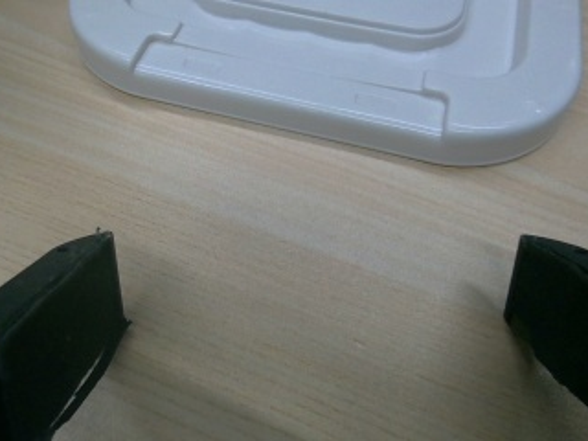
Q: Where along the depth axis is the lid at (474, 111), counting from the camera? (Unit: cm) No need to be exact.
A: About 11 cm
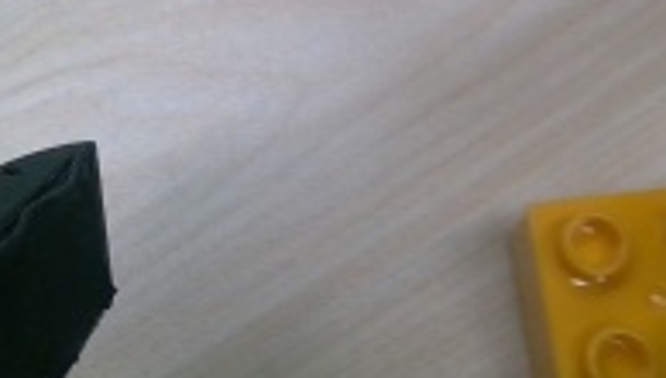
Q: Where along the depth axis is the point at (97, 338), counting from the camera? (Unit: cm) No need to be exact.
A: About 13 cm
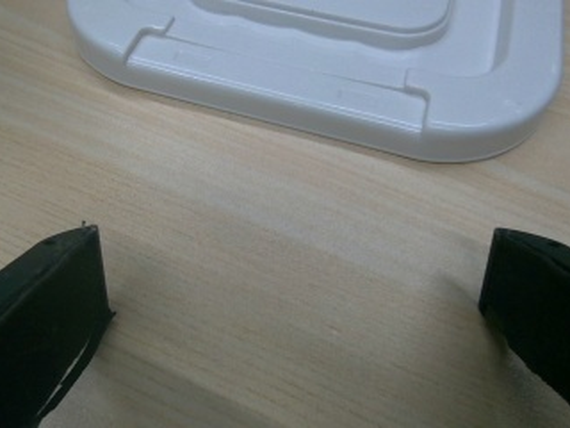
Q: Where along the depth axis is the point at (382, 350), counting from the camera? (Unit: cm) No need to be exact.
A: About 9 cm
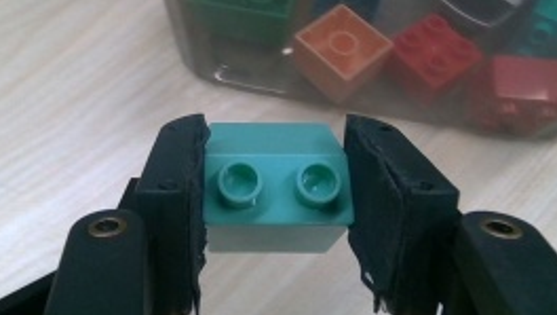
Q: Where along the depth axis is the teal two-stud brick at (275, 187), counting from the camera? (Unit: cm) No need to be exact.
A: About 9 cm
